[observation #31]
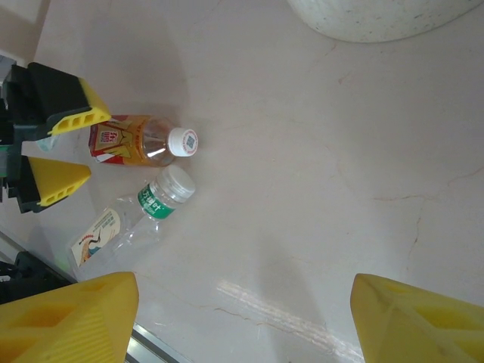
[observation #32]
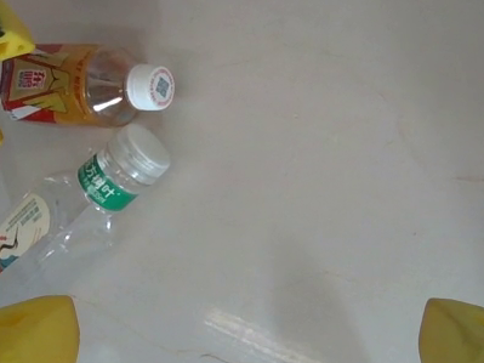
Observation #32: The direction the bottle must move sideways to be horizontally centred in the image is right.
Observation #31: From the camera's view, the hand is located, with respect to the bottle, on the right.
